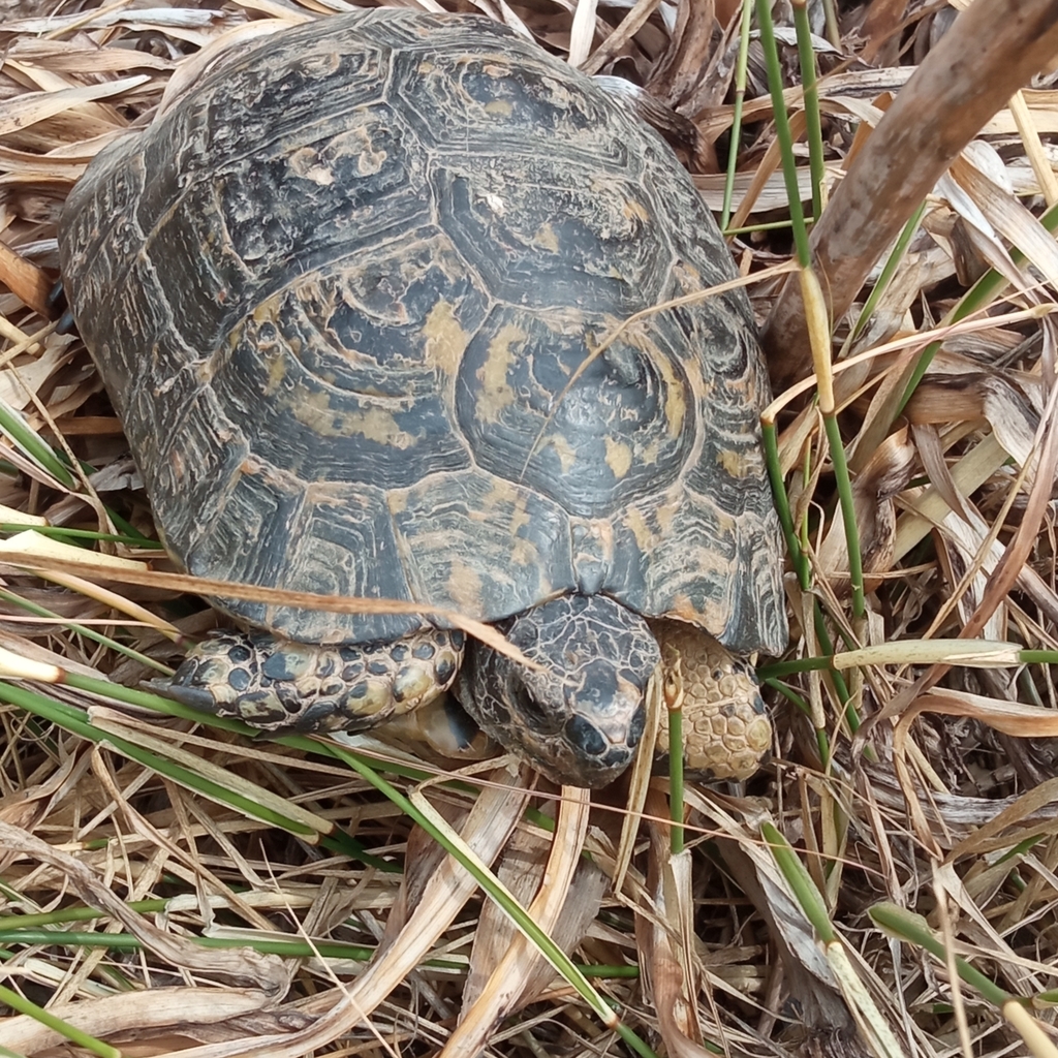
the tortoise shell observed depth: 257mm
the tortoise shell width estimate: 126mm
